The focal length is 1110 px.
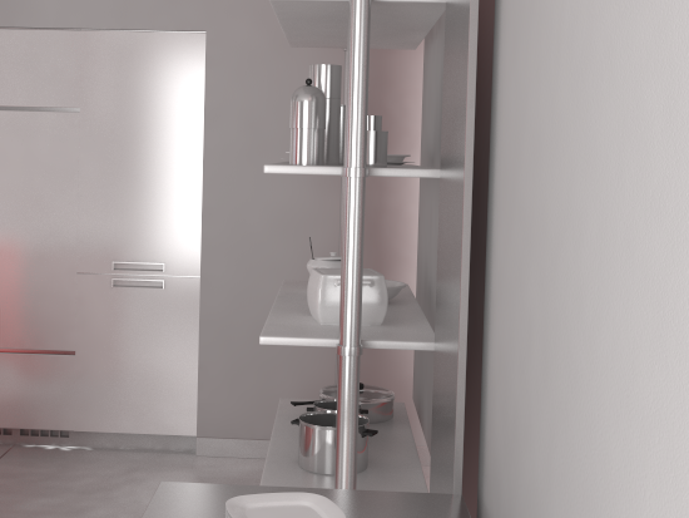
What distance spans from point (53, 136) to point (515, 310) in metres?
3.52

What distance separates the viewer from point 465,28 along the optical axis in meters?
2.63

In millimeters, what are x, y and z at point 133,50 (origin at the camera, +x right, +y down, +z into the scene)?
(-1005, -991, 5203)

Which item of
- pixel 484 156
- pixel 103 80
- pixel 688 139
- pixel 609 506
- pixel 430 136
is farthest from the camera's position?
pixel 103 80

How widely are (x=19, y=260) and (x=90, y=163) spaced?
59 centimetres

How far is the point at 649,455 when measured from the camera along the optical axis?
130 cm

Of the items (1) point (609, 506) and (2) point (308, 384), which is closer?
(1) point (609, 506)

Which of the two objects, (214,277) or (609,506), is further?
(214,277)

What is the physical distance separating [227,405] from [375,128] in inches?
93.2

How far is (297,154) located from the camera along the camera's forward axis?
11.4ft

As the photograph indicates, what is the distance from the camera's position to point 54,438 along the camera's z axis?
17.8 ft

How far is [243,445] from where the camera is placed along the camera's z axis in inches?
211

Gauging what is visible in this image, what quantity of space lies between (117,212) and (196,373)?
860 millimetres

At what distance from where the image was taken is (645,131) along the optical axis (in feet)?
4.40

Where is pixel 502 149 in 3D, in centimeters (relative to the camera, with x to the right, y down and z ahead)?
(35, -24, 247)

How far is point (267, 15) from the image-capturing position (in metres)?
5.19

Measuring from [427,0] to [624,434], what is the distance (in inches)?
80.8

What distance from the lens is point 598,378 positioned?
5.10ft

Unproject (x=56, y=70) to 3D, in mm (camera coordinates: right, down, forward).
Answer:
(-1375, -898, 5208)

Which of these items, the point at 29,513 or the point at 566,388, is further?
the point at 29,513

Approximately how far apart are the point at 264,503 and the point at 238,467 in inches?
116

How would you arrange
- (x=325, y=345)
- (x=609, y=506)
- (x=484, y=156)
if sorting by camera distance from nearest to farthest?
(x=609, y=506) → (x=484, y=156) → (x=325, y=345)

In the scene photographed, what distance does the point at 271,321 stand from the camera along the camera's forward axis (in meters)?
3.60
